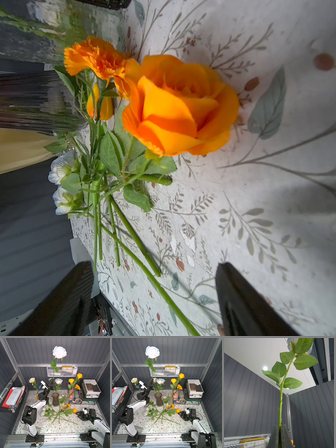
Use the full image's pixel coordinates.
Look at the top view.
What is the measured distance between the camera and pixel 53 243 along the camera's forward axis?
2.352 feet

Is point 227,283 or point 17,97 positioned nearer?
point 227,283

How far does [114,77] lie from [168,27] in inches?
2.57

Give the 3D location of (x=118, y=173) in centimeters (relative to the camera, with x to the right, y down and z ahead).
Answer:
(-5.7, 0.5, 21.1)

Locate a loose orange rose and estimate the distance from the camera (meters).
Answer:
(180, 104), 0.094 meters

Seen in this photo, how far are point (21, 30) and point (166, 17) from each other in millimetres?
135

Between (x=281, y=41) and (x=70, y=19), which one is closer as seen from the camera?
(x=281, y=41)

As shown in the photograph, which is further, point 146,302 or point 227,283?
point 146,302

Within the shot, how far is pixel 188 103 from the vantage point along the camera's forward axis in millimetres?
94

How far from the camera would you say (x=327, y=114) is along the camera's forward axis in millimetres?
87

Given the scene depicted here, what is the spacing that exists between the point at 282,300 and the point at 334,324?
0.023 meters

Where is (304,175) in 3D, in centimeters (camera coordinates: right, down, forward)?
(6.6, 0.3, 9.7)

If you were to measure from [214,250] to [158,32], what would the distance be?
177mm

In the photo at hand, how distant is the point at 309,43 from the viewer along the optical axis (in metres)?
0.087

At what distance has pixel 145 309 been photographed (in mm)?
280

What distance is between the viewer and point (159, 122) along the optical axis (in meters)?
0.100

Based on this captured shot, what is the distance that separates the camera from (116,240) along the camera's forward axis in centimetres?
29.1

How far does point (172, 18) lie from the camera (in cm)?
14.6
